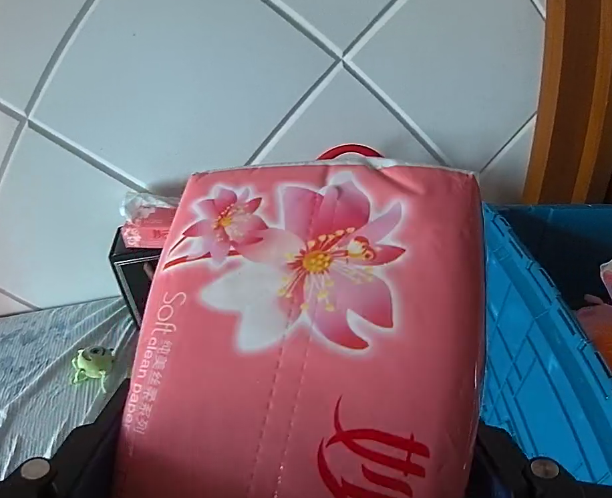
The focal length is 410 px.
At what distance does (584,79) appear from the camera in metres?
0.668

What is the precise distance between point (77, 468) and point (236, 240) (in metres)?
0.065

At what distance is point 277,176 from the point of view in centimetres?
10.8

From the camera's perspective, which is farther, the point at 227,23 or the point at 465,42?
the point at 465,42

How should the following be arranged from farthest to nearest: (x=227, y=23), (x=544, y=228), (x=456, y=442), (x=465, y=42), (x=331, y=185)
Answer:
(x=465, y=42) → (x=227, y=23) → (x=544, y=228) → (x=331, y=185) → (x=456, y=442)

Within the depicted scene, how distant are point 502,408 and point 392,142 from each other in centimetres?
56.2

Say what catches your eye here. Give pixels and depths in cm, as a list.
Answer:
- small green toy (93, 363): 63.4 cm
- black box (133, 277): 69.2 cm
- blue crate (541, 331): 34.2 cm
- striped tablecloth (19, 402): 60.1 cm
- pink flowered tissue pack (309, 384): 7.7 cm

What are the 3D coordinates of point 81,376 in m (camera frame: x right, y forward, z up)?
(-0.411, 0.645, -0.229)

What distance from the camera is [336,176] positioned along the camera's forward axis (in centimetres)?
10.2

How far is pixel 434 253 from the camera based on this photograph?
8.6cm

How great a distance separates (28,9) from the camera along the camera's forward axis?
19.84 inches

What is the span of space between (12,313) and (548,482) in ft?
3.583

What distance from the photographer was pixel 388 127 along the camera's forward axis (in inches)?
30.95

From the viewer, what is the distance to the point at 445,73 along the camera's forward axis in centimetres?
74.2

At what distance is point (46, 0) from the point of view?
0.507 m

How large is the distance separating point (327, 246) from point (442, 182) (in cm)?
3.3

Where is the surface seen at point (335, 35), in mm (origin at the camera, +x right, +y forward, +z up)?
(55, 667, 385)

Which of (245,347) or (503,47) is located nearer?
(245,347)
